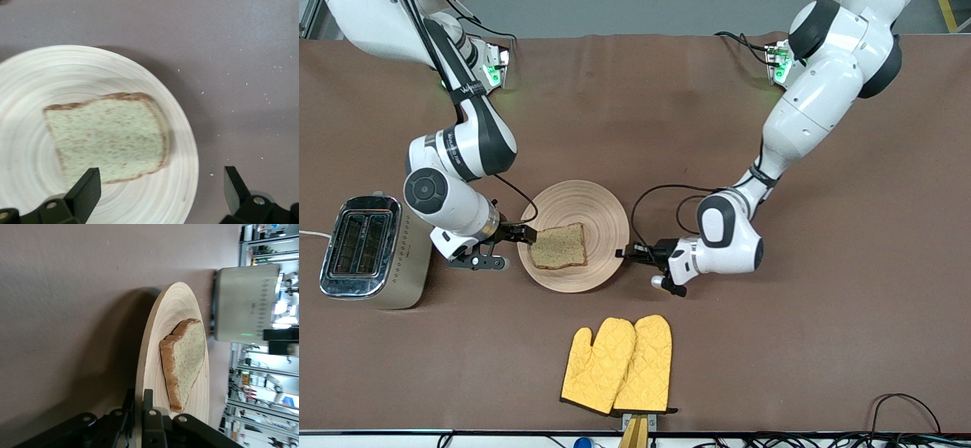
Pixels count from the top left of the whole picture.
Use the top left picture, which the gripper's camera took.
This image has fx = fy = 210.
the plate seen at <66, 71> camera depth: 24.6cm
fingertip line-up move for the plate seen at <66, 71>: left 11.8cm, up 7.6cm
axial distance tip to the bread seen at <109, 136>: 7.4cm
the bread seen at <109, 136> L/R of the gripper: left
